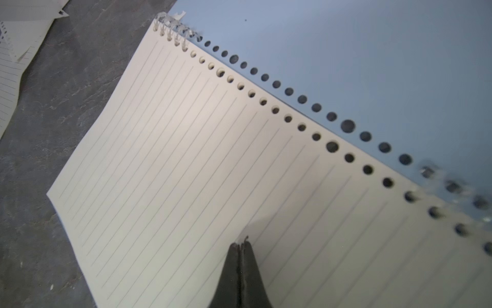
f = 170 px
Prompt: To get my fingers lined up with the blue cover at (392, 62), which way and how far do I move sideways?
Options: right 7.5cm | left 7.5cm
Response: right 7.5cm

Prompt: After going 2cm forward, am I still short of the blue cover?
Options: No | Yes
Response: Yes

Prompt: In the picture from the camera on the wrist, what's the up/down difference between the blue cover and the gripper's direction line?
Options: up 8.7cm | down 8.7cm
Response: up 8.7cm

